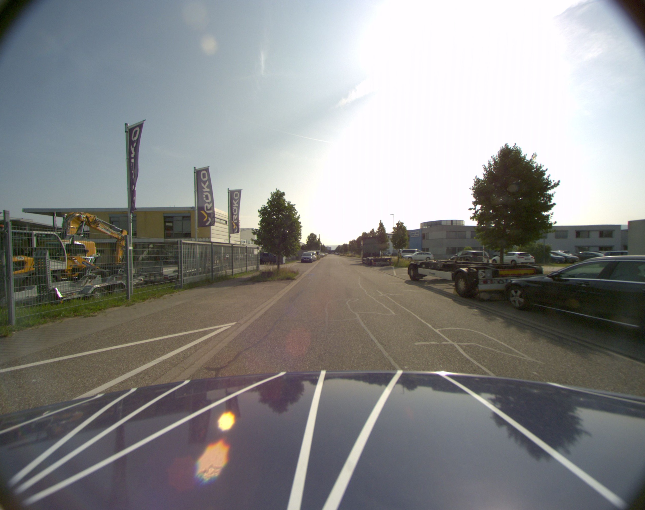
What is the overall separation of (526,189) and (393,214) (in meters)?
31.4

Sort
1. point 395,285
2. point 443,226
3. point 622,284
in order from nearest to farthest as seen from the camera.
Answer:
point 622,284 < point 395,285 < point 443,226

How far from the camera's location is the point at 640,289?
411 cm

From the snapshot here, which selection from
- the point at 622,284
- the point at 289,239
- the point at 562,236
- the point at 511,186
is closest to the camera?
the point at 622,284

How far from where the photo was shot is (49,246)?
5.06 metres

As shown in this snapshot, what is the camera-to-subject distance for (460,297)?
8.06 metres

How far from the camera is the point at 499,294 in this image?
704 centimetres

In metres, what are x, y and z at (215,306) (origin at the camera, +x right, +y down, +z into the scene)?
(-3.48, 1.56, 7.26)

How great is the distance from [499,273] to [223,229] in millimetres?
33972

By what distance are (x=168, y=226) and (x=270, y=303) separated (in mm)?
34623

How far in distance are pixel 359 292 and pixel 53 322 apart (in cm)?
890

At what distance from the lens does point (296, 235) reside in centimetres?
1436

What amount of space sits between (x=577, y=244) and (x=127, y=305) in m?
73.8

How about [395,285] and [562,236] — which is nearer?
[395,285]

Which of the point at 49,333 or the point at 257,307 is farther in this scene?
the point at 257,307

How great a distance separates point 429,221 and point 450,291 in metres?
50.7

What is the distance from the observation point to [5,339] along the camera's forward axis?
419cm

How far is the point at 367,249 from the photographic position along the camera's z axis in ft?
107

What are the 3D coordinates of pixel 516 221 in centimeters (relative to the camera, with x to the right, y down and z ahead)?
(846, -160, 995)

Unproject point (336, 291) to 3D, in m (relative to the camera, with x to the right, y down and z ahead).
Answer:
(0.56, 1.52, 10.03)

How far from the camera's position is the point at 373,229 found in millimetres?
43187

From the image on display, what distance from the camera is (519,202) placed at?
9379 millimetres
